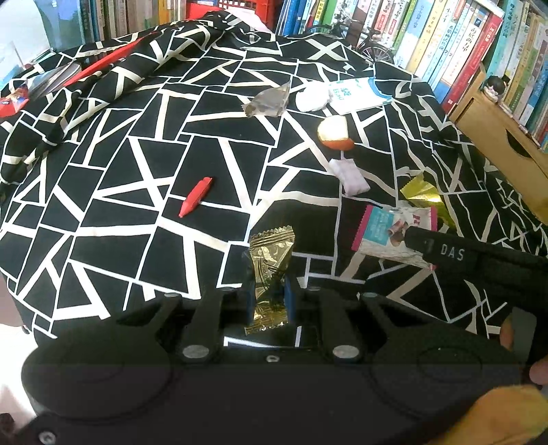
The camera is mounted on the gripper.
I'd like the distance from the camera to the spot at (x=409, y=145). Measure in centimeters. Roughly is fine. Roughly 31 cm
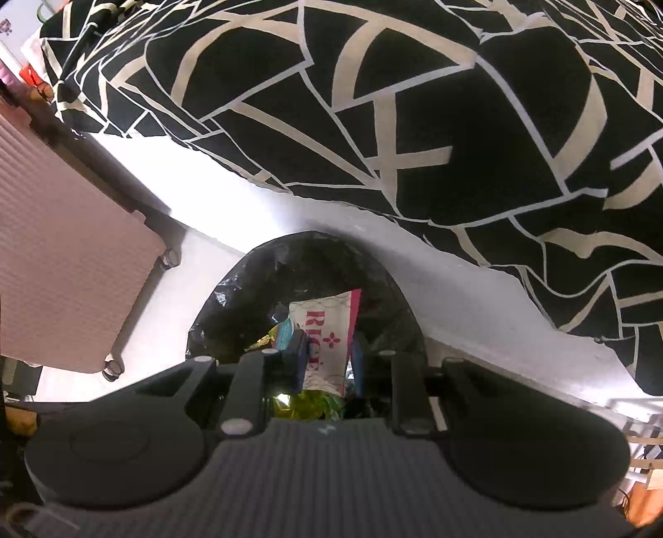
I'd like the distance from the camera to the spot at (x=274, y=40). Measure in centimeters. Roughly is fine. Roughly 11 cm
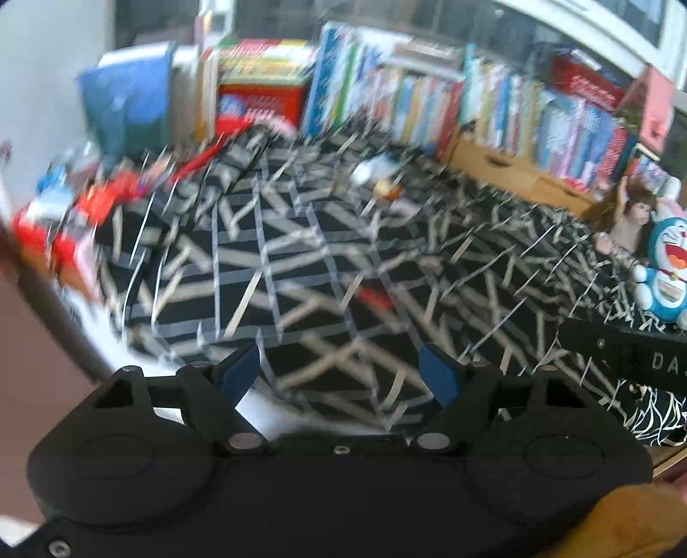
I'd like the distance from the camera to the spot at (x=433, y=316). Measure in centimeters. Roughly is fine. Roughly 40 cm
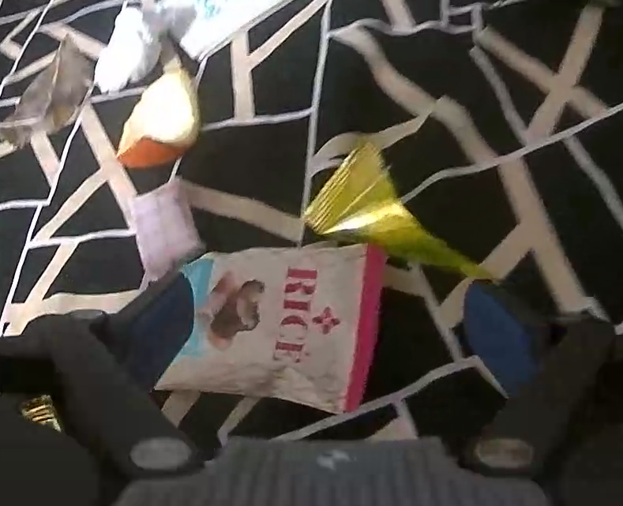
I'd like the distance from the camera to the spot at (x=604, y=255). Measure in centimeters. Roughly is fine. Roughly 20 cm
